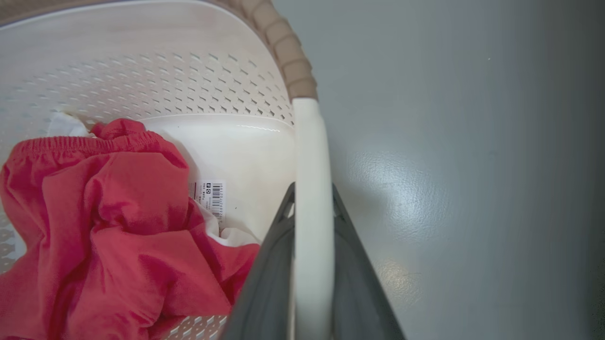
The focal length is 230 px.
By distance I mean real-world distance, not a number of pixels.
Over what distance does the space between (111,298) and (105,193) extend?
7.2 cm

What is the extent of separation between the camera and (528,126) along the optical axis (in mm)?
180

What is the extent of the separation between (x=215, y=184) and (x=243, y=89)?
9.7 centimetres

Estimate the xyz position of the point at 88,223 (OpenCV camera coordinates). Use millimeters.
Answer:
(-155, 40, 163)

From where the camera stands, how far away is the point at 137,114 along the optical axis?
20.8cm

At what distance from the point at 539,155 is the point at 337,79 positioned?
0.579 ft

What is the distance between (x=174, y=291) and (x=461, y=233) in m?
0.229

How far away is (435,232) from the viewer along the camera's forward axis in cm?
19.5

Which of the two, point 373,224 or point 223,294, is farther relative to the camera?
point 373,224

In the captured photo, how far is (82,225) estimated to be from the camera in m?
0.161

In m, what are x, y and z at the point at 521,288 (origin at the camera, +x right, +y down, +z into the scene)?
(0.179, 0.097, 0.180)

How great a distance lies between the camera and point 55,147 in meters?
0.173

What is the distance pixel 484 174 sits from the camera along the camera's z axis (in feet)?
0.614

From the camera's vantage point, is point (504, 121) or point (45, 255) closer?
point (45, 255)

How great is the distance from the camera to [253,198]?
21.4 centimetres

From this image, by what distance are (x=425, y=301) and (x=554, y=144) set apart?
16.6 centimetres

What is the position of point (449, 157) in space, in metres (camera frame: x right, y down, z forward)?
(0.124, -0.010, 0.193)

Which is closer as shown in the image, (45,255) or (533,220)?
(45,255)

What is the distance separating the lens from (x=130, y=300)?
5.91 inches

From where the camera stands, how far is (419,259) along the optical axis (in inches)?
7.78

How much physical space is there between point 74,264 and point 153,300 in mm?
63
